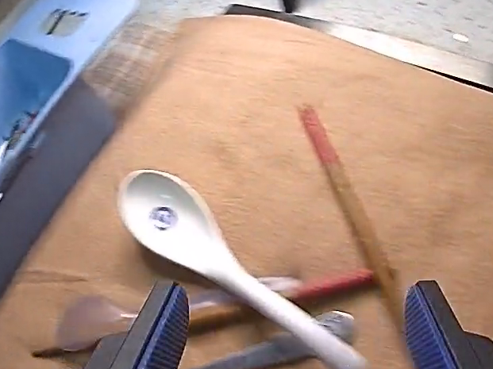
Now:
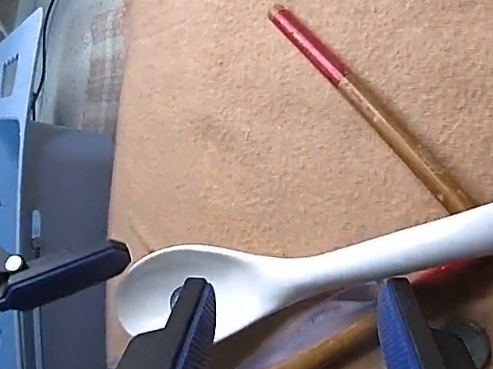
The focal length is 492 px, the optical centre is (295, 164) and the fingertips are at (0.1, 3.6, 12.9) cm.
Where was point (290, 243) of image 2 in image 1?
[247, 238]
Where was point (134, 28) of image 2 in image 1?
[186, 57]
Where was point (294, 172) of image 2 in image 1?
[270, 199]
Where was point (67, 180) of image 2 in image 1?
[75, 126]
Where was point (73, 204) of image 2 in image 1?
[69, 143]
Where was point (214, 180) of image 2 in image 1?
[206, 181]
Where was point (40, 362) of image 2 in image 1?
out of view
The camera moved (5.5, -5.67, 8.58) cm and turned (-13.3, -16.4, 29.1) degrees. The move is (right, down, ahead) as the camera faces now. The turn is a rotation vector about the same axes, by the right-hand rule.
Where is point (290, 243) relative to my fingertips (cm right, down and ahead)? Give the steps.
Same point in image 1: (247, 238)
Lens distortion: small
Without the rotation = (247, 238) rotated by (13.3, 16.4, -29.1) degrees = (397, 106)
Disparity in y = 106 - 243 = -137 px
Pixels from centre = 106 - 164 = -58 px
Depth = (focal length * move down - pixels from centre * move ahead) / disparity = (492 * (-5.67) - (-58) * 8.58) / (-137) = (-2789.64 - (-497.64)) / (-137) = -2292 / (-137) = 16.7 cm
Right of the camera = (x - centre x) * depth / focal length = (290 - 295) * 16.7 / 492 = -0.2 cm
Down from the camera = (y - centre y) * depth / focal length = (243 - 164) * 16.7 / 492 = 2.7 cm
Offset = (right, down, depth) - fingertips = (-0.2, 2.7, 16.7) - (0.1, 3.6, 12.9) = (-0.3, -0.9, 3.8) cm
Would the fingertips close on that exact spot? no
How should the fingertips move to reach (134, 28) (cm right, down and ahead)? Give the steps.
Same point in image 1: (186, 57)
Lens distortion: significant, but it mostly cancels in the depth
Without the rotation = (186, 57) rotated by (13.3, 16.4, -29.1) degrees = (252, -25)
Disparity in x = 252 - 134 = 118 px
Pixels from centre = 252 - 295 = -43 px
Depth = (focal length * move right - pixels from centre * move ahead) / disparity = (492 * 5.5 - (-43) * 8.58) / 118 = (2706 - (-368.94)) / 118 = 3074.94 / 118 = 26.1 cm
Right of the camera ~ -9.1 cm
Down from the camera ~ -7.7 cm
Offset = (right, down, depth) - fingertips = (-9.1, -7.7, 26.1) - (0.1, 3.6, 12.9) = (-9.2, -11.3, 13.2) cm
Would the fingertips close on that exact spot? no
